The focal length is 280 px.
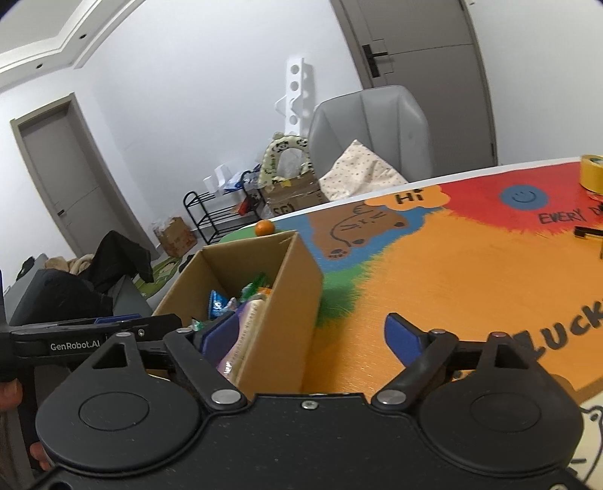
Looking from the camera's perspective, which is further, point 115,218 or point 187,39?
point 115,218

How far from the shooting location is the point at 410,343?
0.341 ft

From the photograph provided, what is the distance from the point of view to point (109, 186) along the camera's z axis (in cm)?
218.4

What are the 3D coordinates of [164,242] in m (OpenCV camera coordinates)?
(-1.390, -0.055, 2.457)

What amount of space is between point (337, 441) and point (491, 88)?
2.088 meters

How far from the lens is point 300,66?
155.8 centimetres

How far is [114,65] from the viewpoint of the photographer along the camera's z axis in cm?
165.4

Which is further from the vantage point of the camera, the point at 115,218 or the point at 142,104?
the point at 115,218

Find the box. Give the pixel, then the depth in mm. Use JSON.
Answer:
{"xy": [285, 302], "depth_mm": 261}

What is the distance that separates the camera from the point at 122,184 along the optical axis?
2296 millimetres

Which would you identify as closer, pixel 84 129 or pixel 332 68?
pixel 332 68

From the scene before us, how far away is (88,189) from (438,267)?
9.600 ft

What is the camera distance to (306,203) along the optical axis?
1.863 metres

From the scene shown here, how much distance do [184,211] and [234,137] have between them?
3.074 feet

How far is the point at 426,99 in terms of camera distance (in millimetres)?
1587

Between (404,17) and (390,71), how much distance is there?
0.415m

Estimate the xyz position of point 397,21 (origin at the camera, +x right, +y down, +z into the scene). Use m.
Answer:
(0.558, -1.448, 1.300)

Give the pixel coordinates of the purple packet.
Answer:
(245, 331)

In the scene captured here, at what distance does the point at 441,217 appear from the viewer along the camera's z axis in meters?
0.421
